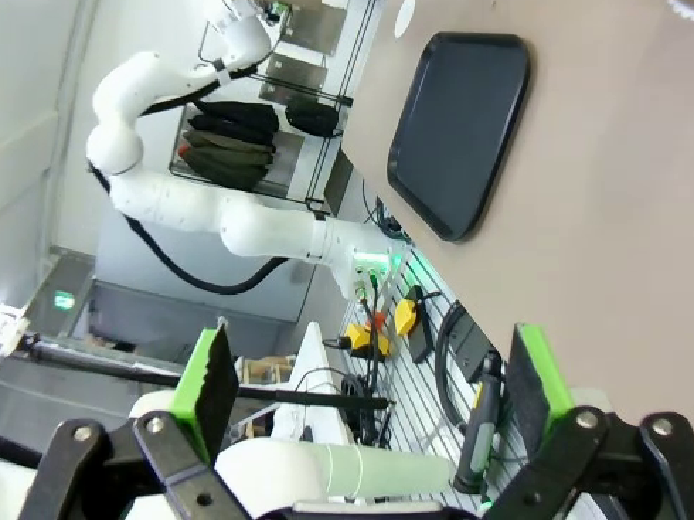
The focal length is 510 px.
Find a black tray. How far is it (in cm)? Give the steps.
Location: (466, 94)
Endpoints: (425, 220), (487, 34)
Size in the image = √((487 − 425)² + (220 − 34)²) = 196 px
True size ≈ 26.3 cm
Distance from the camera = focal length × true size ÷ size in the image = 510 × 26.3 ÷ 196 = 68.4 cm
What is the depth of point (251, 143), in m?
4.03
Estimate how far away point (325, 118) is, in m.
4.04
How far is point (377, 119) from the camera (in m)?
1.04
